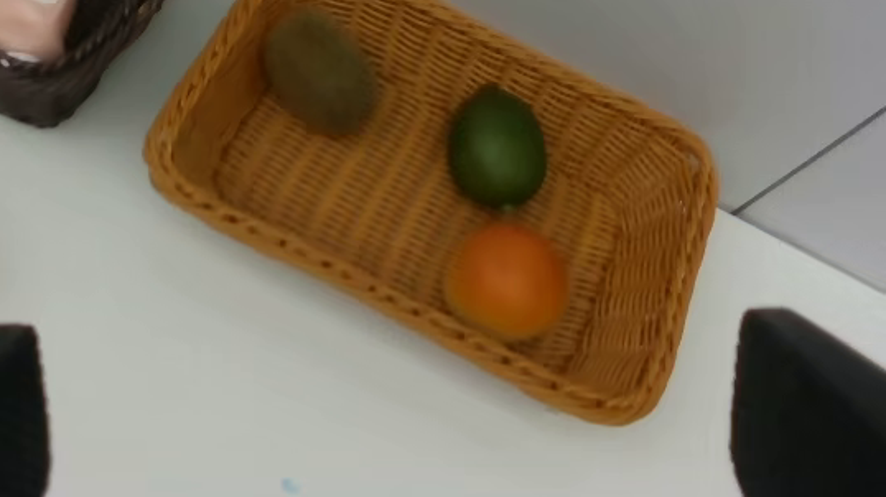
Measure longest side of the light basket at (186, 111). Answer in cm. 29.9 centimeters
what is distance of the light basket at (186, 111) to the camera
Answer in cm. 53.2 centimeters
